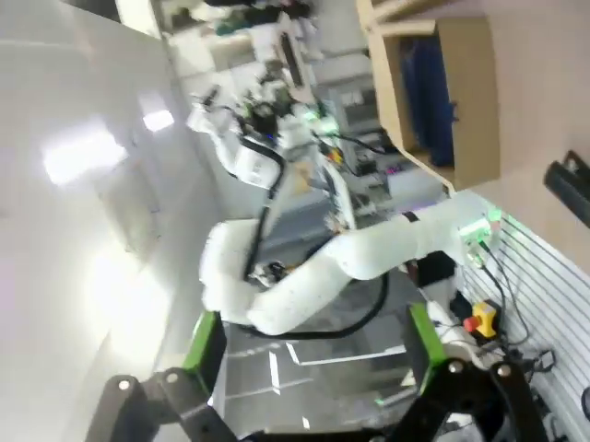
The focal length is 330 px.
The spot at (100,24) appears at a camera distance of 9ft.
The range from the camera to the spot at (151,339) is 8ft.
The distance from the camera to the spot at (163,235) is 11ft.
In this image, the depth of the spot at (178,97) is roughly 16ft.
